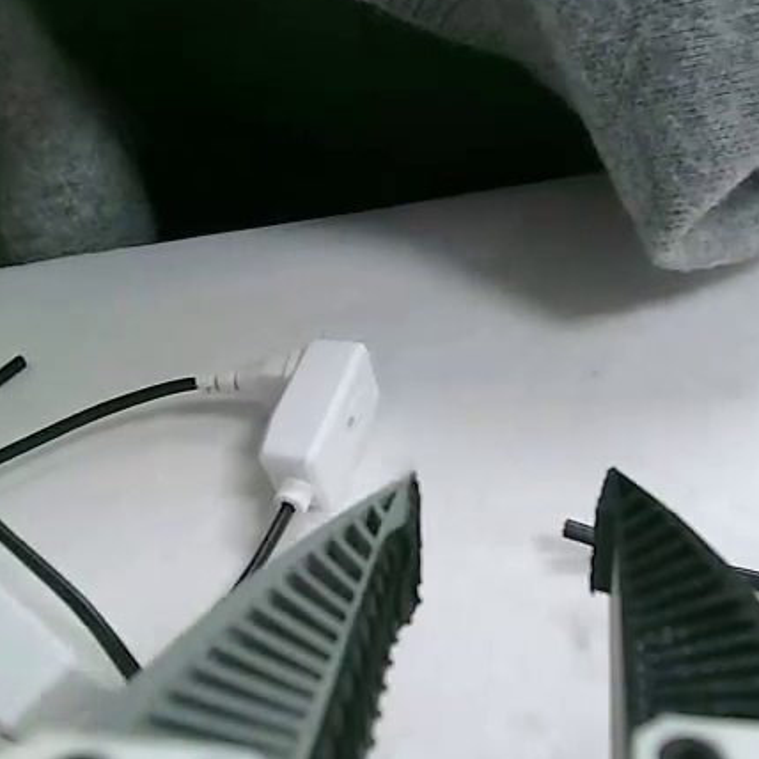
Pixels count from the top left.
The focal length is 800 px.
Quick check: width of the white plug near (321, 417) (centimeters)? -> 2.8 centimeters
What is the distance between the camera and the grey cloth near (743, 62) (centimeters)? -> 23.5 centimeters
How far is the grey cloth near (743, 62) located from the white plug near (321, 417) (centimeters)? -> 16.0 centimeters
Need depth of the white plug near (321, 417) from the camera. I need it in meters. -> 0.229 meters
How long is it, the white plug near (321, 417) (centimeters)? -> 5.2 centimeters
